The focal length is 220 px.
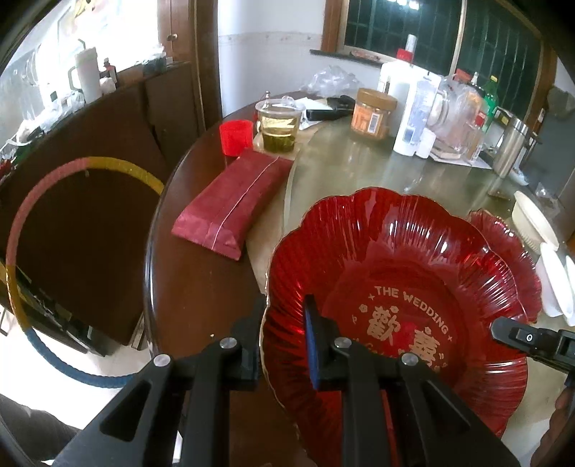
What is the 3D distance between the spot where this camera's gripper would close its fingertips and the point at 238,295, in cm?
7.6

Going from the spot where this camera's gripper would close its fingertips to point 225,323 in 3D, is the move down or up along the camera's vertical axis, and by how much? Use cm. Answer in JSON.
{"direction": "down", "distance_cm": 3.4}

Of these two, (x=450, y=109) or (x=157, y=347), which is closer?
(x=157, y=347)

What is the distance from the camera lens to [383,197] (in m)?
0.171

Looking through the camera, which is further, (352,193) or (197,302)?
(352,193)

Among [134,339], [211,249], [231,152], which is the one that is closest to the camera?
[211,249]

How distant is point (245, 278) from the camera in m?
0.203

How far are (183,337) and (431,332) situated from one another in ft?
0.673

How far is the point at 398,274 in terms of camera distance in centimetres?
16.9

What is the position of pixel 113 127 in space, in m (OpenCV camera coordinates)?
(-0.711, -0.480, 0.612)

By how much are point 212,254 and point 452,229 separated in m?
0.234

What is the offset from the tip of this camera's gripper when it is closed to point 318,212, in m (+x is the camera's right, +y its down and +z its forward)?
(0.024, -0.057, 0.025)

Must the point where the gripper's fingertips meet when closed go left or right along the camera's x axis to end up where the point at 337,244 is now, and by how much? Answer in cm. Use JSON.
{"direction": "right", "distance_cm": 4.1}

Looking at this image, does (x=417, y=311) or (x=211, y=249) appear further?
(x=211, y=249)

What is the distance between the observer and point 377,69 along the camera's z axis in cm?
104.1

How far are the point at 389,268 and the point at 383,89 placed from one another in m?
0.349

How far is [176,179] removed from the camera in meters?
0.291

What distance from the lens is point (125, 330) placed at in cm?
76.9

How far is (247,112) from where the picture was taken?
0.447 m

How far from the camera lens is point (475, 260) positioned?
0.144 metres

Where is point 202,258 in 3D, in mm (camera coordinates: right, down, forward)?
(-85, 15, 215)

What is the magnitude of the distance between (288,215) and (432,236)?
0.503 feet

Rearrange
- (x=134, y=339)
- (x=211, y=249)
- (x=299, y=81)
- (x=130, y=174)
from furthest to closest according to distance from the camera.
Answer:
(x=299, y=81)
(x=134, y=339)
(x=130, y=174)
(x=211, y=249)

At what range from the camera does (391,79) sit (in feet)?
0.926

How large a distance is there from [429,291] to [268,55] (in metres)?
1.725

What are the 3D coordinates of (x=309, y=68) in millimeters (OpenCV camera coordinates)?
(167, -1218, 1176)

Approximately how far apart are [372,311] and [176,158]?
4.325ft
